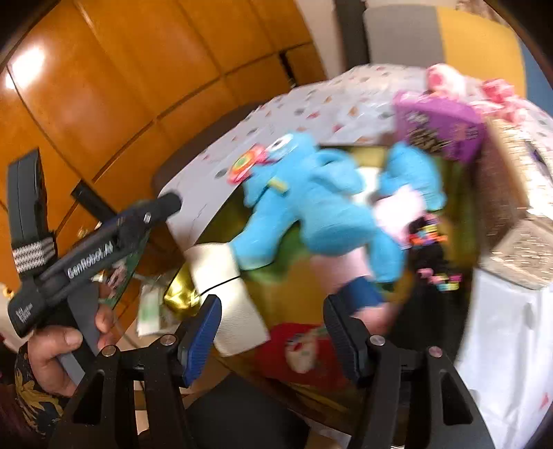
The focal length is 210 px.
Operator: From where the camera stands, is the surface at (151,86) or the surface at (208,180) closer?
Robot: The surface at (208,180).
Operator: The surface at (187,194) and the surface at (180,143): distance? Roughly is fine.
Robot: 53 centimeters.
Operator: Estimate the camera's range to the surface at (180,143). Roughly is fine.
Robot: 82 centimeters.
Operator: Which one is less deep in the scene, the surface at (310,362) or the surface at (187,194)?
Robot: The surface at (310,362).
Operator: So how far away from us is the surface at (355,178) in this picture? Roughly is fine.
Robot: 17 centimeters.
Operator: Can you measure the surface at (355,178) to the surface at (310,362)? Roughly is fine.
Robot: 16 centimeters.
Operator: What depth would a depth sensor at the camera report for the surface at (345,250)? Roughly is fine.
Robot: 17 centimeters.
